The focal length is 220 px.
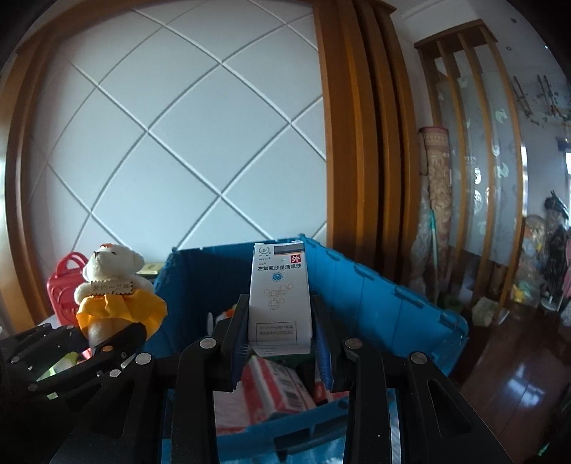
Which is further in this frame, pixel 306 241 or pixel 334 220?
pixel 334 220

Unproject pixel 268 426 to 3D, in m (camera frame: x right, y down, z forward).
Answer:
(-0.010, 0.141, 0.126)

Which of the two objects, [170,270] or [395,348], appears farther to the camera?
[170,270]

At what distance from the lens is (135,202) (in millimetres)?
732

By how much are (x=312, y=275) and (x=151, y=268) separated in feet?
1.978

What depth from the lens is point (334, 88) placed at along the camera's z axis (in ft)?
2.390

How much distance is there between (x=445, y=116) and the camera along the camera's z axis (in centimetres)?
100.8

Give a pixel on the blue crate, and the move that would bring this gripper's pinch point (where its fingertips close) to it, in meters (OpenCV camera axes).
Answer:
(375, 303), offset (0.169, 0.073, 0.234)

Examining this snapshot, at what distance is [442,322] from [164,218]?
2.979 ft

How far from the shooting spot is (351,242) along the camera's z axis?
36.27 inches

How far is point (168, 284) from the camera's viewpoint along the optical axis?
395mm

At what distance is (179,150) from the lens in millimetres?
739

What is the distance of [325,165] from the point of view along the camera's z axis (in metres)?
0.922

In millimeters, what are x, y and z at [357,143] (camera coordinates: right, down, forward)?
(317, -415, 806)

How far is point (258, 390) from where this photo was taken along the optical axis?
0.237 metres

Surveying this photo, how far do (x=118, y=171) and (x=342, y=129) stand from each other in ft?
3.055

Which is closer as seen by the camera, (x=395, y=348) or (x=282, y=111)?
(x=395, y=348)

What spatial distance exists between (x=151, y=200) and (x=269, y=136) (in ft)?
1.789

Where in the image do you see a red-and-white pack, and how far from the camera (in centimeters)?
(274,389), 23.4 centimeters

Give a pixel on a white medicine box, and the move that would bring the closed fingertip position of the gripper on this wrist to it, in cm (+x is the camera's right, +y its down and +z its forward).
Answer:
[280,303], offset (-0.1, -0.6, -2.0)
